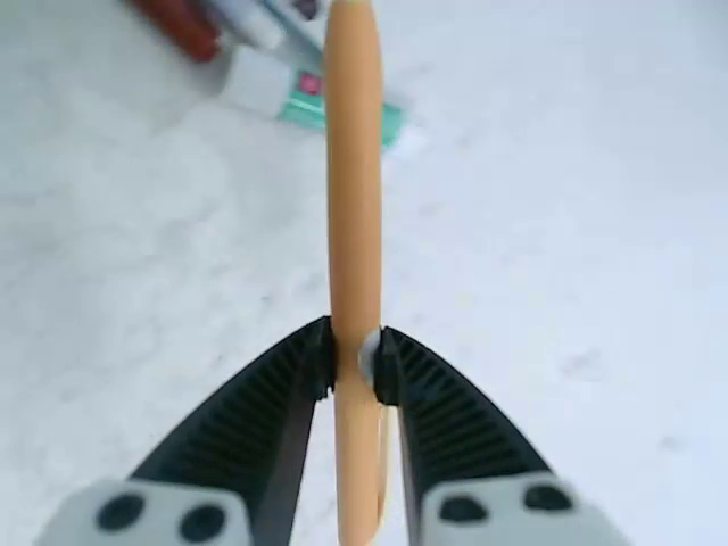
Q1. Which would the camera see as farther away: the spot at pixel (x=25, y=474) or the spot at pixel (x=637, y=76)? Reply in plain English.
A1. The spot at pixel (x=637, y=76) lies farther out.

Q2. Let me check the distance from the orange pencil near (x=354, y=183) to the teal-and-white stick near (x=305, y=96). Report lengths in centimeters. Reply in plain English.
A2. About 11.1 centimetres.

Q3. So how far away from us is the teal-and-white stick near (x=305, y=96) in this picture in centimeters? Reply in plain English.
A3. Looks like 21.2 centimetres.

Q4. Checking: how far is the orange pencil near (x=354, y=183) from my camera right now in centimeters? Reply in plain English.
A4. It's 11.7 centimetres away.

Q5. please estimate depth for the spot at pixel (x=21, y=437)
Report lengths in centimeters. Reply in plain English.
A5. 19.9 centimetres, roughly.

